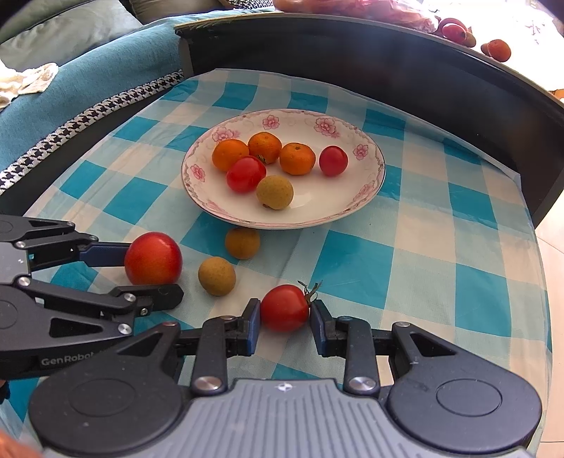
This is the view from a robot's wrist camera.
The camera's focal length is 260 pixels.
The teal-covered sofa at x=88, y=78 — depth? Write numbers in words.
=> two hundred fifty-one millimetres
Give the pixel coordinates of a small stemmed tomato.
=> x=282, y=303
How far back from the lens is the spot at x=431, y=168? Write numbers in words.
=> two hundred sixty millimetres
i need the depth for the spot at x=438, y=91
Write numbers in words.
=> two hundred forty-two millimetres
